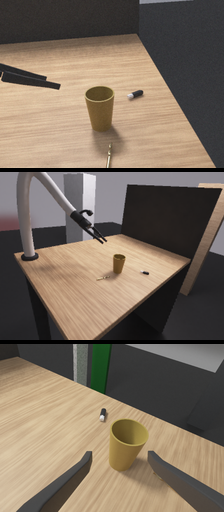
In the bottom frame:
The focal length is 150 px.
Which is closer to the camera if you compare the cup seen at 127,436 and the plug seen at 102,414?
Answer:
The cup is in front.
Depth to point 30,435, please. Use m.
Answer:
0.357 meters from the camera.
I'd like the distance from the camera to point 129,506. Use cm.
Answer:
I'd estimate 27.4 centimeters.
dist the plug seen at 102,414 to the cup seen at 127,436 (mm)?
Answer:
Around 135 millimeters, point to point.
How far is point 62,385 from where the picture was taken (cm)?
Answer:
I'd estimate 54.5 centimeters.
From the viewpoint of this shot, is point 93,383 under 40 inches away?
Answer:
No.
